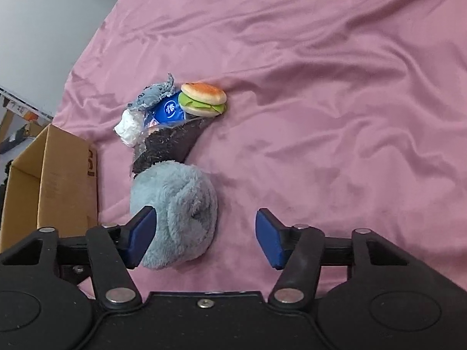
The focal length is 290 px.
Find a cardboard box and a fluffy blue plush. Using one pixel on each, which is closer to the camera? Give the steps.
Cardboard box: pixel (53, 175), depth ~ 33.9 cm
Fluffy blue plush: pixel (183, 196), depth ~ 22.9 cm
Compare the depths: 22.9 < 33.9
Answer: fluffy blue plush
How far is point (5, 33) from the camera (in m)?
1.090
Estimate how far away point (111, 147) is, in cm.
41.8
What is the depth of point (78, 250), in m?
0.082
